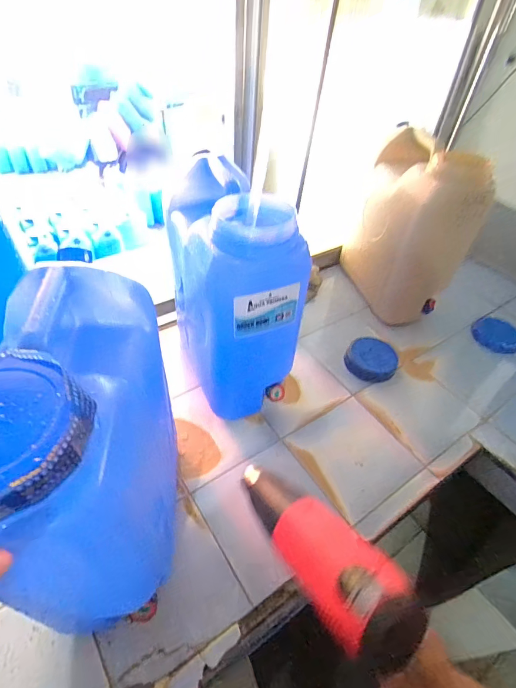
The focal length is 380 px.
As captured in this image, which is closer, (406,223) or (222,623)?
(222,623)

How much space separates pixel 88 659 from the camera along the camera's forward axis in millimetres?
504

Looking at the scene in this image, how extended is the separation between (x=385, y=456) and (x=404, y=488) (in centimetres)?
7.2

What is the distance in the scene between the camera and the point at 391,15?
2.918 feet

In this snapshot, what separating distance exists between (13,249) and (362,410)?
739 mm

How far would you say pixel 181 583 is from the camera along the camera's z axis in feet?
1.875

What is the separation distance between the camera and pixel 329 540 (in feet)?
1.256

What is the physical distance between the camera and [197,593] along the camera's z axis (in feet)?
1.848

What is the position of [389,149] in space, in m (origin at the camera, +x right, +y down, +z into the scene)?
(0.310, -0.460, 0.898)

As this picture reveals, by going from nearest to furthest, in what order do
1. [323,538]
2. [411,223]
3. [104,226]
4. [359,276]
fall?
[323,538] → [411,223] → [359,276] → [104,226]

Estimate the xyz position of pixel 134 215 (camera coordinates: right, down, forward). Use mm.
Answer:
(-856, -893, 2646)

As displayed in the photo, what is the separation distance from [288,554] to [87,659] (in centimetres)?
35.3

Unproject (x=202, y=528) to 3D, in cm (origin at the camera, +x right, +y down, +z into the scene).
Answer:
(-9.2, 30.6, 63.0)

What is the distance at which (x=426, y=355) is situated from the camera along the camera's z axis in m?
0.911

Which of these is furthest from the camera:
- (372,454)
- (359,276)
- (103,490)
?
(359,276)

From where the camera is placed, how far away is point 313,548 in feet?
1.237

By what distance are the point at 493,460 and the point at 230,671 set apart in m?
1.007

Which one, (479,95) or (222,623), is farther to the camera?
(479,95)

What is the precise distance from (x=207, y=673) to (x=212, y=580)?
0.107 meters

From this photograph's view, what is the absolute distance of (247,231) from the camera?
515 mm

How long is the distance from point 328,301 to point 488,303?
46.8cm

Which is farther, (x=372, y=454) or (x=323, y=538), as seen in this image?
(x=372, y=454)

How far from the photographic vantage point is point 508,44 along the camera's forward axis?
3.246 ft
